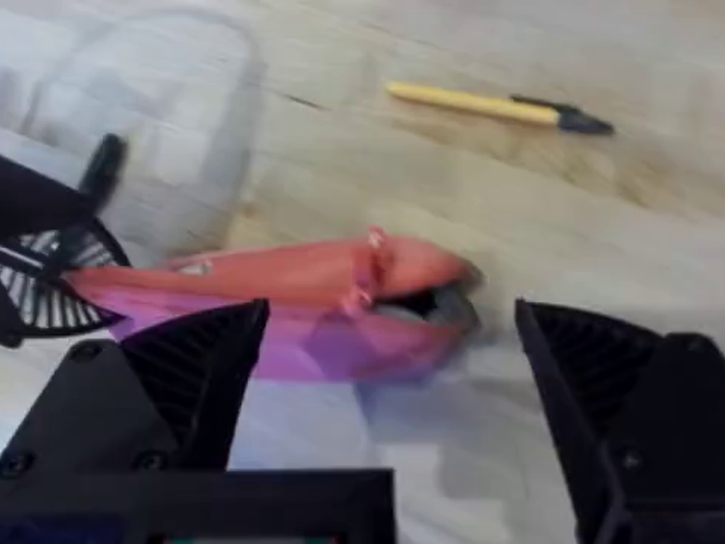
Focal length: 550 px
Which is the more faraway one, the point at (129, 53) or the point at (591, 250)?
the point at (129, 53)
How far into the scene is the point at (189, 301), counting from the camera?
about 29.6 cm
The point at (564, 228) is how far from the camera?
about 33.9 cm
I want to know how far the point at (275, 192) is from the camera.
about 38.7 cm
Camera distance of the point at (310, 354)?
about 29.4 cm
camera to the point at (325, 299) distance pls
about 28.2 cm
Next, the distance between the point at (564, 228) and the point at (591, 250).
about 2.1 cm
